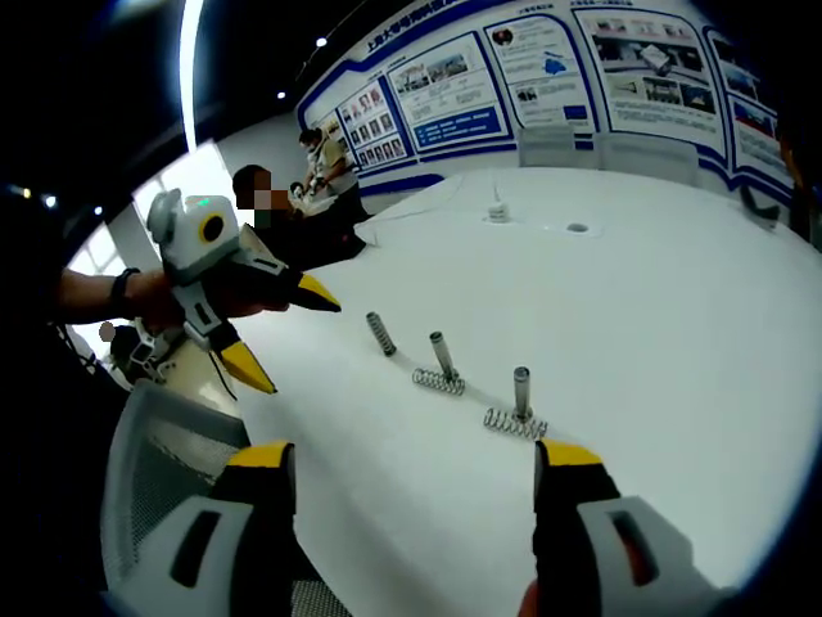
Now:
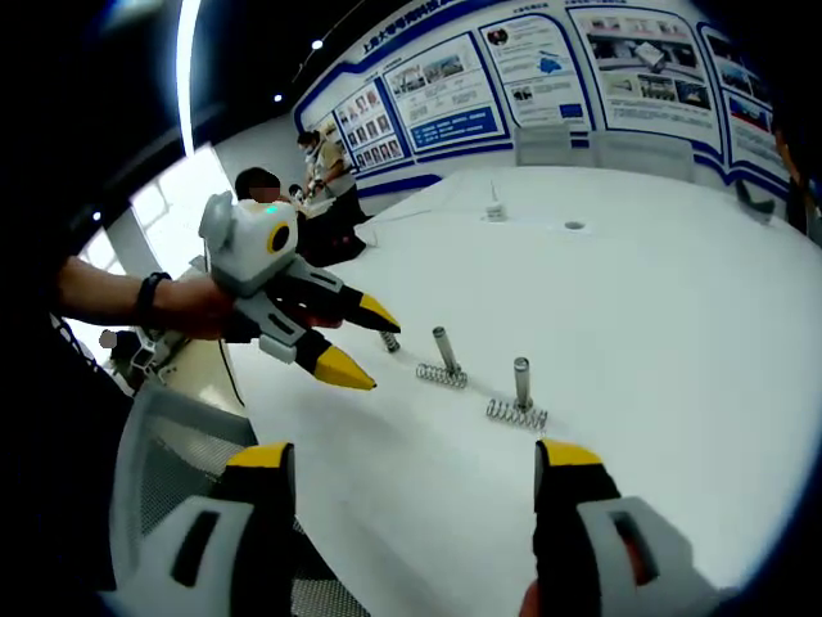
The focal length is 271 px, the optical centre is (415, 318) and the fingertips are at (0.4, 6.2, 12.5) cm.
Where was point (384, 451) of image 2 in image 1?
[382, 455]
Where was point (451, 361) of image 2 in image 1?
[448, 367]
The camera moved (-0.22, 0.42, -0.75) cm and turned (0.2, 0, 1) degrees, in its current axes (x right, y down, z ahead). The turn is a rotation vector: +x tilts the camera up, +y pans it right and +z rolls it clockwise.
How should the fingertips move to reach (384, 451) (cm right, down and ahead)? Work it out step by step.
Same point in image 1: (382, 455)
Lens distortion: small
Without the rotation = (382, 455) rotated by (-0.2, 0, -1) degrees = (384, 457)
Parallax in y = 457 − 451 = 6 px, too small to triangulate
Depth by eye ≈ 22.4 cm
Right of the camera ≈ -2.8 cm
Down from the camera ≈ 12.1 cm
Offset = (right, down, depth) − fingertips = (-2.8, 12.1, 22.4) − (0.4, 6.2, 12.5) = (-3.2, 5.9, 9.9) cm
Between the fingers? no
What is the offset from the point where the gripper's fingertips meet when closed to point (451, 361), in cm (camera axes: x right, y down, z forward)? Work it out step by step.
Same point in image 1: (448, 367)
Lens distortion: small
Without the rotation = (448, 367) rotated by (-0.2, 0, -1) degrees = (449, 367)
Parallax in y = 367 − 361 = 6 px, too small to triangulate
Depth by eye ≈ 26.0 cm
Right of the camera = (x − centre x) × depth / focal length = (451 − 415) × 26.0 / 271 = 3.5 cm
Down from the camera = (y − centre y) × depth / focal length = (361 − 318) × 26.0 / 271 = 4.1 cm
Offset = (right, down, depth) − fingertips = (3.5, 4.1, 26.0) − (0.4, 6.2, 12.5) = (3.1, -2.1, 13.5) cm
Between the fingers? no
